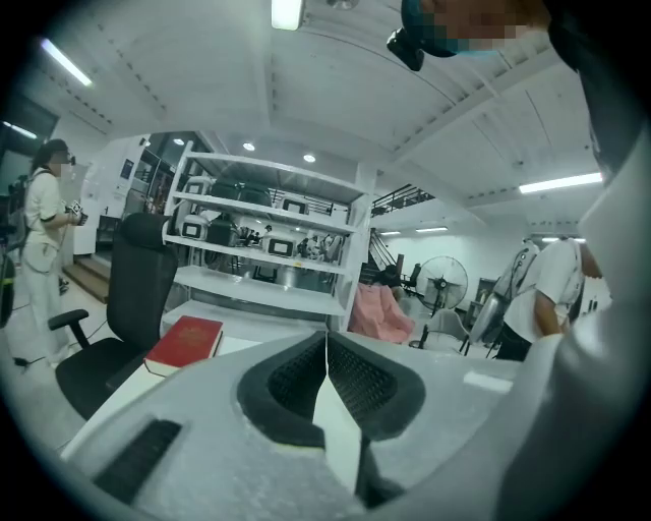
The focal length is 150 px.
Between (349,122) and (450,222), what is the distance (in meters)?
4.360

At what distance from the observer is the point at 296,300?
1.571 m

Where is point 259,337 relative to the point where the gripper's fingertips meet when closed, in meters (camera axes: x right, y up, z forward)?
(-0.713, -0.811, 1.350)

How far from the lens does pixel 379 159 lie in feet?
6.745

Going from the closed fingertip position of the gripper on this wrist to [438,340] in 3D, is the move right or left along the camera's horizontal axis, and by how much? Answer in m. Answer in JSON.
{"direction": "right", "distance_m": 1.560}

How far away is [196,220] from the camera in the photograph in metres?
1.295

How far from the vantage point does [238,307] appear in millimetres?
1864

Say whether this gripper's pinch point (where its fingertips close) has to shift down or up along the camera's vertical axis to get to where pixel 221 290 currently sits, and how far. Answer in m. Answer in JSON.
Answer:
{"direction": "down", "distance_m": 0.268}

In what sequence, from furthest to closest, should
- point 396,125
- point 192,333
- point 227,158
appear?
point 396,125
point 227,158
point 192,333

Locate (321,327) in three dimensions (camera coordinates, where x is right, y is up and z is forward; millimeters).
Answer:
(-54, -965, 1987)

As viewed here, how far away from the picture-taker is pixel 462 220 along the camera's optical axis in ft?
11.933

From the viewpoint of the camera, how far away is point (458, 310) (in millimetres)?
3252

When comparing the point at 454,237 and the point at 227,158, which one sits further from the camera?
the point at 454,237

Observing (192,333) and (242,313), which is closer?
(192,333)

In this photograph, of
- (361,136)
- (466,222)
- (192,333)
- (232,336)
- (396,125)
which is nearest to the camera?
(192,333)

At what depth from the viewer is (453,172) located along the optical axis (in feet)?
6.544

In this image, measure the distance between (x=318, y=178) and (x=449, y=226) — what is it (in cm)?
477.7

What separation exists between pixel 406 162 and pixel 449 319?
7.796ft

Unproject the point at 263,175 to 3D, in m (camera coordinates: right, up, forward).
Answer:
(-0.670, 0.878, 1.488)

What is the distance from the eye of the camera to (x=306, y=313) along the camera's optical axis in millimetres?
2077

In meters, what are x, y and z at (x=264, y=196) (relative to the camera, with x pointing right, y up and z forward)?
(-0.593, 0.582, 1.387)

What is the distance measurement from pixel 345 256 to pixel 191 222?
5.978ft

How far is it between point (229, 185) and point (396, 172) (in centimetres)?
233.4

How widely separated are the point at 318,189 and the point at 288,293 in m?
1.248

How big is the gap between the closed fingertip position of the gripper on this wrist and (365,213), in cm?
154.4

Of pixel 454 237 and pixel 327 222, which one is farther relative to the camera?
pixel 454 237

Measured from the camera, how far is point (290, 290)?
1843 millimetres
